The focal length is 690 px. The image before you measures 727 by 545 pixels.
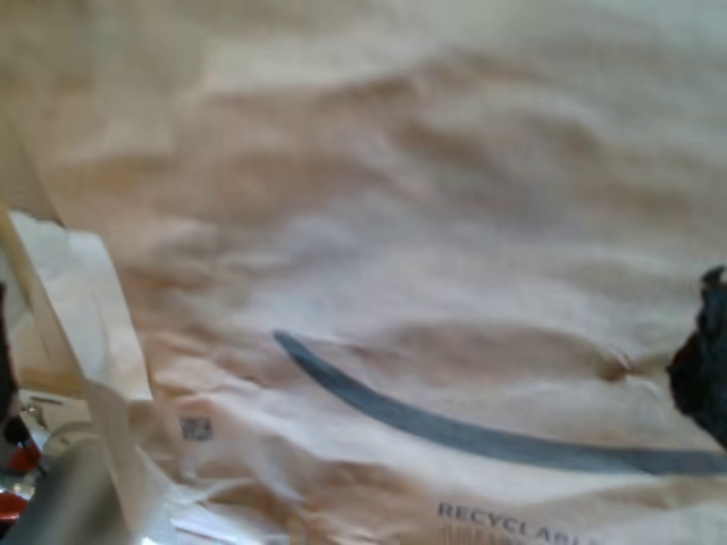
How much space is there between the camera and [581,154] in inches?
9.28

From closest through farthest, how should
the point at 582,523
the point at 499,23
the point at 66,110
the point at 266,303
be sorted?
the point at 499,23 < the point at 66,110 < the point at 266,303 < the point at 582,523

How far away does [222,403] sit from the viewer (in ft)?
1.247

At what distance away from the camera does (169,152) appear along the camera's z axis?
0.274 m

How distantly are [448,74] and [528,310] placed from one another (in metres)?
0.110

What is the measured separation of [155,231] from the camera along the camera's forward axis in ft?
1.011

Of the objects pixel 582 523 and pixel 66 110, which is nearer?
pixel 66 110

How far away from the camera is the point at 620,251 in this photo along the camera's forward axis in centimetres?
25.9

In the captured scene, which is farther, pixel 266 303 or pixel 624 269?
pixel 266 303

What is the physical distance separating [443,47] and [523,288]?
0.352ft

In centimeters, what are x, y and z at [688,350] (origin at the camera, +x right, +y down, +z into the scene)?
(13.3, 3.0, 28.3)

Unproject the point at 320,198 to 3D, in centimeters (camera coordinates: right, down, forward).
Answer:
(-1.6, -3.1, 27.2)

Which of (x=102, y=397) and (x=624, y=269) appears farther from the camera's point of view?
(x=102, y=397)

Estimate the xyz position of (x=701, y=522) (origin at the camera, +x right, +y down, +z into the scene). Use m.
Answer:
(0.168, 0.121, 0.344)

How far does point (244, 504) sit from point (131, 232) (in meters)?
0.203

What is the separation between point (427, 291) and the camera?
0.293 meters

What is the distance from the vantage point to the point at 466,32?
211mm

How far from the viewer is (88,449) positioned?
1.811 ft

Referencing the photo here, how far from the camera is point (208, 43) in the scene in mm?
229

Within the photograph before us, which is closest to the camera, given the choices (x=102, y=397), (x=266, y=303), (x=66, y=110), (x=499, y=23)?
(x=499, y=23)

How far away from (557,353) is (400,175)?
11.0cm

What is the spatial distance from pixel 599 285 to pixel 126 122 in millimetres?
193

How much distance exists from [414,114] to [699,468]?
219mm
